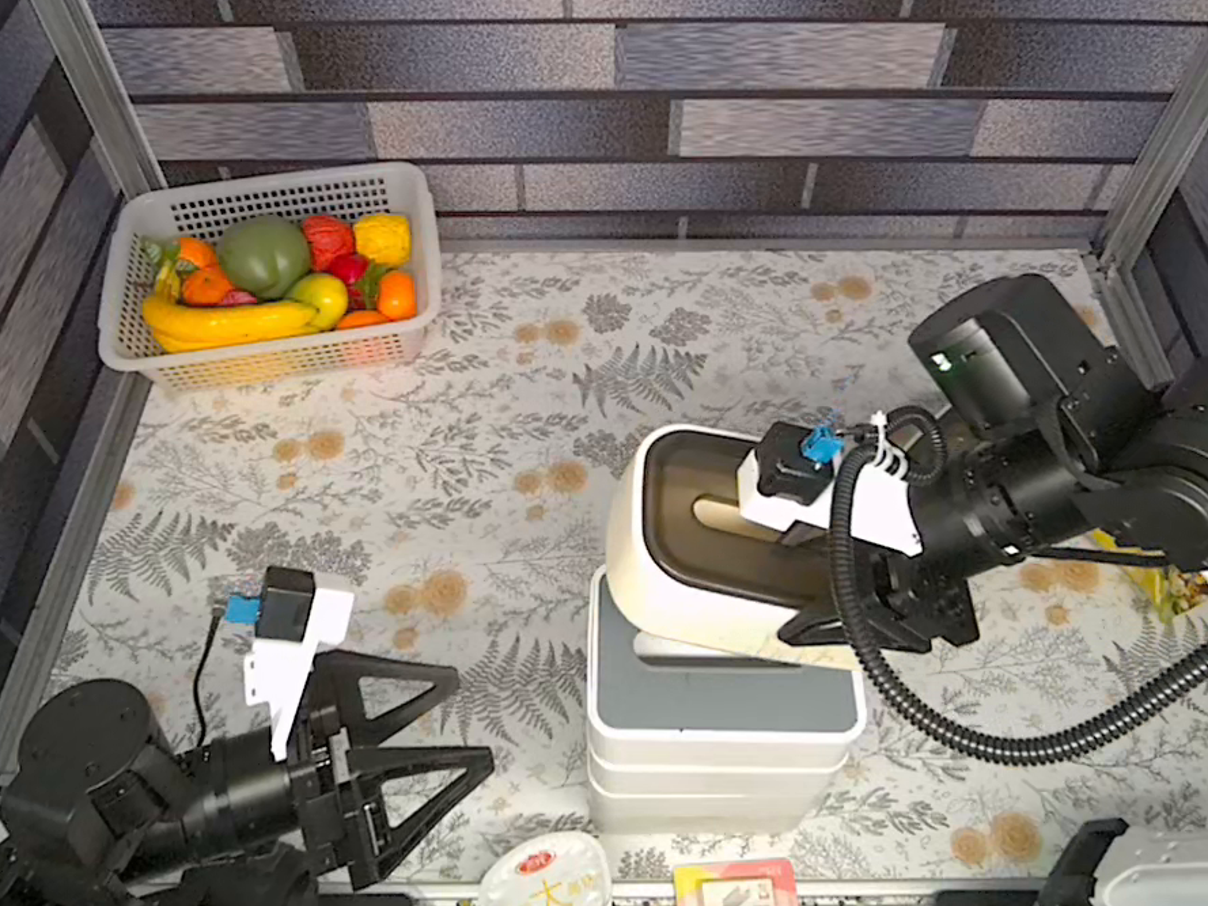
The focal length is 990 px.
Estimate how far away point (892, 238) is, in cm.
127.7
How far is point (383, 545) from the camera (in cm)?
97.9
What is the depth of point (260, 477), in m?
1.028
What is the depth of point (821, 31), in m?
1.053
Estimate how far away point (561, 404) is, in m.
1.089
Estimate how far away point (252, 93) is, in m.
1.096
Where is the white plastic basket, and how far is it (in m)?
(264, 276), 1.091 m
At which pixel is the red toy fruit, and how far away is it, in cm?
(329, 238), 114.5 cm
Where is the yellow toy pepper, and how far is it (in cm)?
(383, 238), 116.8 cm
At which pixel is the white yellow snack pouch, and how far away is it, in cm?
(545, 897), 69.8 cm
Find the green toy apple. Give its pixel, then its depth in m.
(326, 292), 1.073 m
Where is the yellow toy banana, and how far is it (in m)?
(171, 325), 1.056 m
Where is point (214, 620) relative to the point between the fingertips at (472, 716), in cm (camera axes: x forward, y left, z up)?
-5.3, 13.0, 7.2
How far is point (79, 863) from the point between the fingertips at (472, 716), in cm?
20.7
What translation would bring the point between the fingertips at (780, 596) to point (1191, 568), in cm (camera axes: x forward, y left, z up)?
-16.6, -14.2, 5.6
